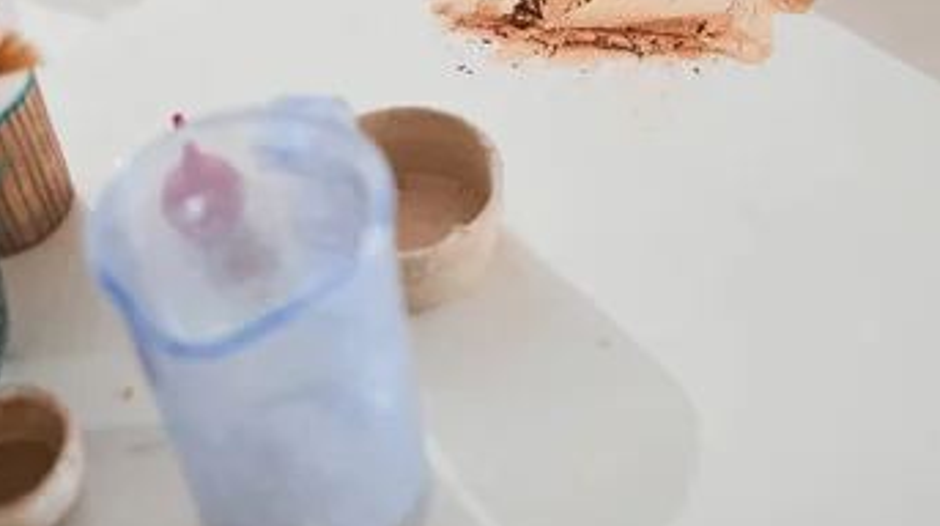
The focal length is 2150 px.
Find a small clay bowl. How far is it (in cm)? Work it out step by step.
Pixel: (439, 201)
Endpoints: (423, 108), (456, 297)
Span in the image = sqrt((456 - 423)^2 + (297 - 108)^2) = 192 px
Physical span: about 10.8 cm
Distance from the camera = focal length * physical span / span in the image = 2150 * 10.8 / 192 = 120.9 cm
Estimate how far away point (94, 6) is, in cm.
136.5
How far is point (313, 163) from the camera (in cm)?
105.5
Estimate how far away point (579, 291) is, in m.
1.190
